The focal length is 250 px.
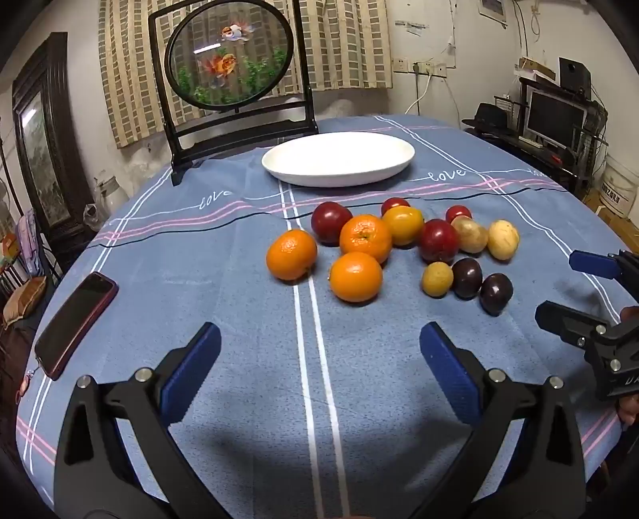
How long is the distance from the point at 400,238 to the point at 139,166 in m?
1.452

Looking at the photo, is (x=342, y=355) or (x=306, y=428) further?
(x=342, y=355)

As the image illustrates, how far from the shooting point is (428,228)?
0.198 metres

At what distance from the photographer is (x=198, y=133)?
103.8cm

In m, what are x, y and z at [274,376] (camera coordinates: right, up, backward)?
(-0.029, -0.079, -0.141)

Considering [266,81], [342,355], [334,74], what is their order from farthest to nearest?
[334,74] → [266,81] → [342,355]

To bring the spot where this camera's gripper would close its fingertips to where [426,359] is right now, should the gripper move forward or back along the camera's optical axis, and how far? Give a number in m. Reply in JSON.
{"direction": "back", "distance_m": 0.032}

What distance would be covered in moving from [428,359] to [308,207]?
238 mm

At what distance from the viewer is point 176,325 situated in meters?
0.177

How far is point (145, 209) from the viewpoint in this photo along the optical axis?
14.60 inches

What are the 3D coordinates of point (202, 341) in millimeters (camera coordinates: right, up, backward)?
(-48, -36, -88)

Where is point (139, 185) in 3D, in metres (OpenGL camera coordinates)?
(-1.043, 0.392, -1.108)

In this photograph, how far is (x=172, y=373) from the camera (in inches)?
2.55

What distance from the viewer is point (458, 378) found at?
68 mm

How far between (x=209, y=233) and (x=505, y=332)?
0.324 metres

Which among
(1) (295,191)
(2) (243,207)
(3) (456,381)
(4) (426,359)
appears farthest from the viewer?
(1) (295,191)

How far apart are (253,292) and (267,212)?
0.120m

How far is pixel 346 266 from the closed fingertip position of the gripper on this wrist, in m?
0.053

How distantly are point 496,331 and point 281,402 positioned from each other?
0.158 m

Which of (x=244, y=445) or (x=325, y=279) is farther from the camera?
(x=325, y=279)

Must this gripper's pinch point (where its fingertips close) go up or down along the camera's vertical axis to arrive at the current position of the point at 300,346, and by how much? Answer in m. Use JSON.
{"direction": "down", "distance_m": 0.028}

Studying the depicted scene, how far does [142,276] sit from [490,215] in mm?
431

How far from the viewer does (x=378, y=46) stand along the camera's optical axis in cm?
80.4

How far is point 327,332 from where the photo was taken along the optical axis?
0.165 metres

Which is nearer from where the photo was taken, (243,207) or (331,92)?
(243,207)

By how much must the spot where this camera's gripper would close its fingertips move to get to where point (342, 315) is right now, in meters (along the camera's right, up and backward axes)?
(0.017, -0.011, -0.045)

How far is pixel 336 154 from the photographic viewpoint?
0.437m
